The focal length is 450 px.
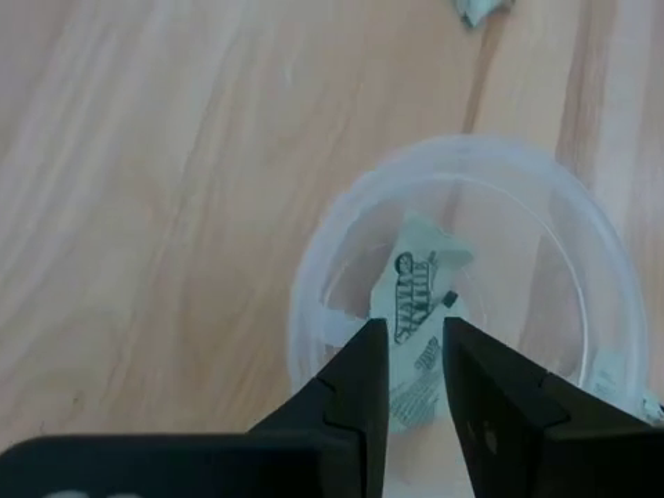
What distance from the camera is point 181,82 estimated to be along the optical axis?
152 millimetres

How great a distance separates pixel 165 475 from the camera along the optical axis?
0.121 feet

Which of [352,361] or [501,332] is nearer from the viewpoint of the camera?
[352,361]

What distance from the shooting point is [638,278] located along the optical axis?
0.20 m

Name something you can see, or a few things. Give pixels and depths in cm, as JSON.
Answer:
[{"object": "Stevia packet", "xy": [417, 277], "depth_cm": 15.8}]

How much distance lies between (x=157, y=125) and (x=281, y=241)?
5.4cm

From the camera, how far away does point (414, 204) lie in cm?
16.9

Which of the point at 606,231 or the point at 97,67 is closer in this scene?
the point at 97,67

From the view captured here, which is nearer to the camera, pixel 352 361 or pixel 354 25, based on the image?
pixel 352 361

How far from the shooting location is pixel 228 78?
0.513 feet

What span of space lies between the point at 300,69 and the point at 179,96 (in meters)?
0.04

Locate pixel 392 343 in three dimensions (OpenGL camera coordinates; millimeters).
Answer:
(21, -32, -152)

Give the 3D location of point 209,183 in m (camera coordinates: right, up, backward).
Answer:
(-0.039, 0.021, -0.150)

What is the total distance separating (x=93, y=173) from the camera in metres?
0.14

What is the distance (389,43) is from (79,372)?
0.16 m

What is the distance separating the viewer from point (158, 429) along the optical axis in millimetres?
137

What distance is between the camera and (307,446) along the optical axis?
0.04 meters

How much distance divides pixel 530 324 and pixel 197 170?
5.49 inches
